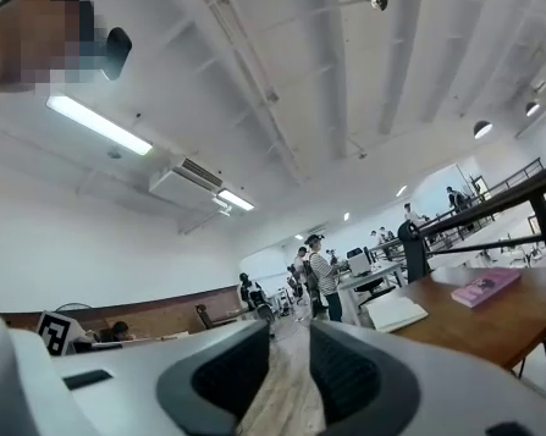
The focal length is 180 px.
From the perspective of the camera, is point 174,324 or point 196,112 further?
point 174,324

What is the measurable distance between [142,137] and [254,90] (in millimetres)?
1505

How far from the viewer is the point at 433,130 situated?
12.745 feet

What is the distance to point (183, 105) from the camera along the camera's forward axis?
7.099ft

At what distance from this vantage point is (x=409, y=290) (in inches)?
34.44

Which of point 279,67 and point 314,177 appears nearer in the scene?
point 279,67

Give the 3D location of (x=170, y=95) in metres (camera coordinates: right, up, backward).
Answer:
(-1.302, 1.544, -1.975)

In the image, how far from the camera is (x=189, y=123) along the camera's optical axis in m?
2.444

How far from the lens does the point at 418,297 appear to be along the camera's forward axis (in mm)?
706

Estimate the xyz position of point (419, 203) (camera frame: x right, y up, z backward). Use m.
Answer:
(4.284, 0.501, -4.484)

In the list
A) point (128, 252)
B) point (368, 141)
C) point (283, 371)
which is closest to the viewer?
point (283, 371)

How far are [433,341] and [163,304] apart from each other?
11.956 ft

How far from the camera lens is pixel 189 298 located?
339.7cm

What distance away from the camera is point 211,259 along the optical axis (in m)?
4.471

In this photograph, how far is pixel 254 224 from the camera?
534.9 centimetres

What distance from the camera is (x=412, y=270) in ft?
4.174

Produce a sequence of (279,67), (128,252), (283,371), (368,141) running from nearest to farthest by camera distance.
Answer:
(283,371)
(279,67)
(128,252)
(368,141)

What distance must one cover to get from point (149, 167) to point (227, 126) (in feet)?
4.543

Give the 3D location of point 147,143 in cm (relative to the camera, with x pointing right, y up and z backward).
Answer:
(-143.8, 86.2, -185.0)

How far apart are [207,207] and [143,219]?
1.330 metres

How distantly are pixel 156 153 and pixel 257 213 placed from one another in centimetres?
326.3

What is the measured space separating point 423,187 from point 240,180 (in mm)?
5211

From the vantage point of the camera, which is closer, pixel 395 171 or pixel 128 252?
pixel 128 252
